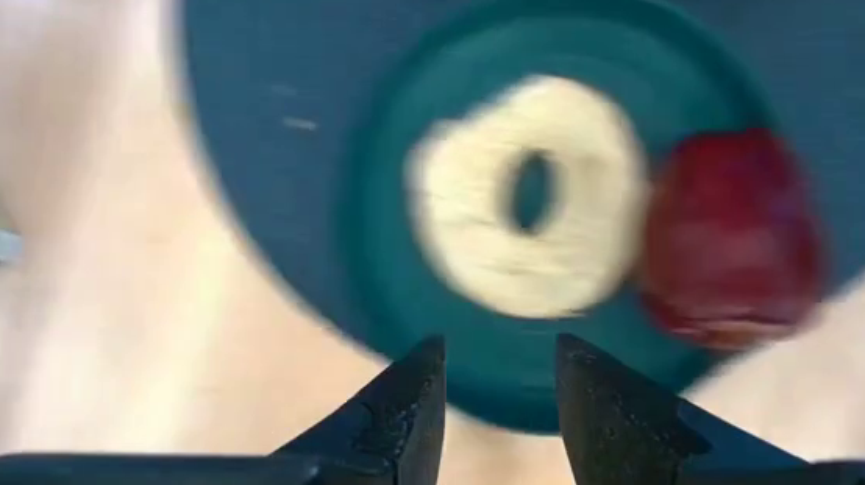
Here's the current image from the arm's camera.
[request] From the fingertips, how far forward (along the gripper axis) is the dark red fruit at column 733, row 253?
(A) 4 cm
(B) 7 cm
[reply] (B) 7 cm
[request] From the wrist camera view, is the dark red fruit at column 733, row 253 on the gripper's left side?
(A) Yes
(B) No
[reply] (B) No
